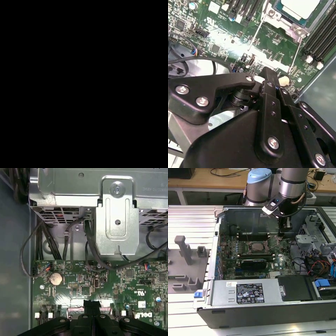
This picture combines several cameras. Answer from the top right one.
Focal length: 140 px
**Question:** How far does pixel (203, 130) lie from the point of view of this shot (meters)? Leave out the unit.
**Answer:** 0.069

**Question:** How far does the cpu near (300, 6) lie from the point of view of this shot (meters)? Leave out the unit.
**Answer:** 0.175

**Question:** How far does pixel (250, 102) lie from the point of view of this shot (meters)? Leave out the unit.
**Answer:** 0.116

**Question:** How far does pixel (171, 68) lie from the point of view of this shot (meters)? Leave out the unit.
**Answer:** 0.265

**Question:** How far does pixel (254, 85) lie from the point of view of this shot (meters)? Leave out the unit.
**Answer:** 0.115

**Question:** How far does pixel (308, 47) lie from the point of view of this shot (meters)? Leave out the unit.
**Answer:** 0.205

